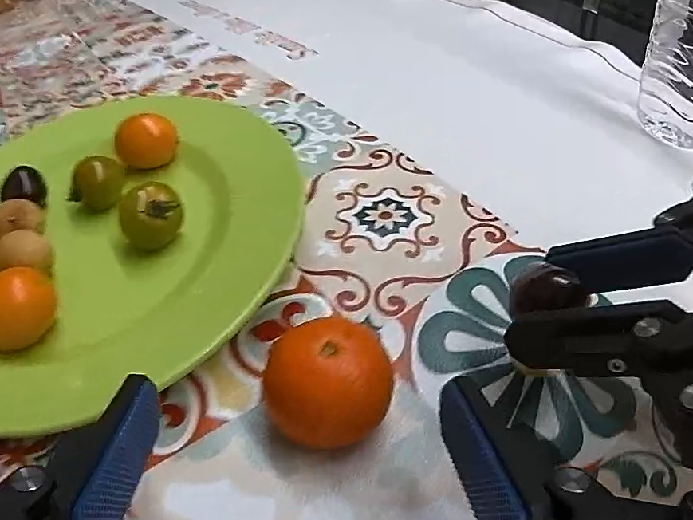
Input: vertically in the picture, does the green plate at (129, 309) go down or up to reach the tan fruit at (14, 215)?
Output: up
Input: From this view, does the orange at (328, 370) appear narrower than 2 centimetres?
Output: nope
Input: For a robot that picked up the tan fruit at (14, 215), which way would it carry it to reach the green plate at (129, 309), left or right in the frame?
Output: right
